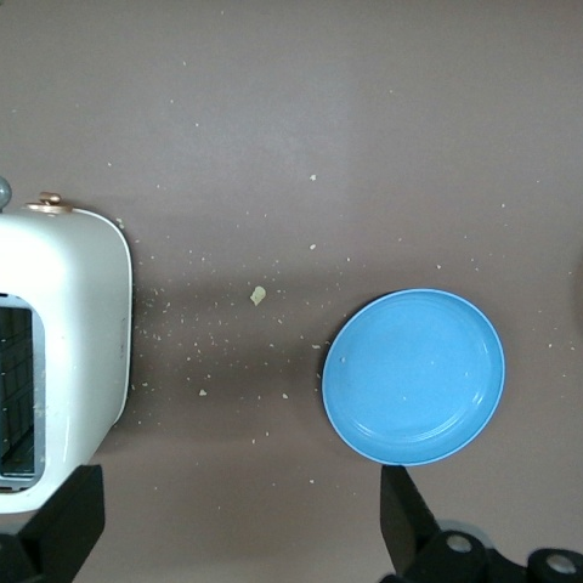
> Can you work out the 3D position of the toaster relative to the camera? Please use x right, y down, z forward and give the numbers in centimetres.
(-15.8, -1.6, 31.6)
